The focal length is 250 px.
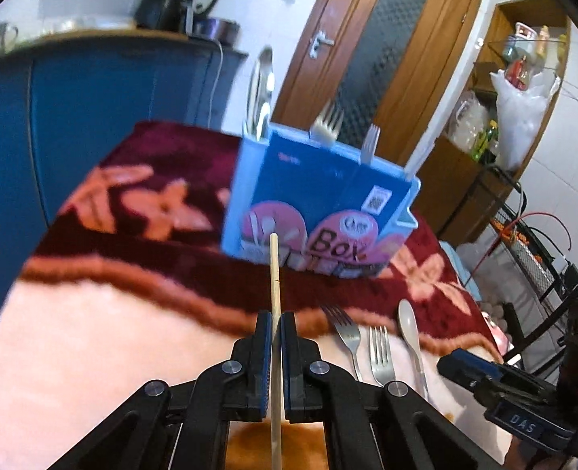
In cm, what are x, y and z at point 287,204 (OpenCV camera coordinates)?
(-0.1, -2.3, 18.8)

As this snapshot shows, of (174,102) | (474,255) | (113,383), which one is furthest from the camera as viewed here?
(174,102)

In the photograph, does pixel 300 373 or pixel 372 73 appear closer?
pixel 300 373

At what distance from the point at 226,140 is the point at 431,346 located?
0.45 meters

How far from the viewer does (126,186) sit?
0.774 ft

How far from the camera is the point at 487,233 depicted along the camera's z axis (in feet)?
2.09

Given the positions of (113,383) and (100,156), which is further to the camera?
(100,156)

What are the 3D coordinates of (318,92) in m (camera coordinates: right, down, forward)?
(0.174, -0.808, 1.249)

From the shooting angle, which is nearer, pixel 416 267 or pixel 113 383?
pixel 113 383

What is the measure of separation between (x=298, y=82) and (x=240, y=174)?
1.33m

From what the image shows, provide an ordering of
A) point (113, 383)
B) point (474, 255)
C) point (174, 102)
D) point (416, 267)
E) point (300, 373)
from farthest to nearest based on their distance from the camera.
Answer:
1. point (174, 102)
2. point (474, 255)
3. point (416, 267)
4. point (113, 383)
5. point (300, 373)

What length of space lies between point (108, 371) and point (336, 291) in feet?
0.66

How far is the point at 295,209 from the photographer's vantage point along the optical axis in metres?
0.19

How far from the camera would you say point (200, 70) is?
2.821 feet

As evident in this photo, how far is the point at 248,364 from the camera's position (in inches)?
2.96

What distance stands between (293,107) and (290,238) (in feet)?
4.38

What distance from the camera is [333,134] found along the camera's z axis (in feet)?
0.74

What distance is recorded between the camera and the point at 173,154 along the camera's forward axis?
32.2 centimetres

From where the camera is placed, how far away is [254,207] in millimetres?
190

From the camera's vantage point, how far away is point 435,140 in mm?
1169

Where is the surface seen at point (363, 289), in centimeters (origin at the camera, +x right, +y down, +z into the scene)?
(7.8, 5.5, 24.7)

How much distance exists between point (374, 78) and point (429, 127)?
43.1cm
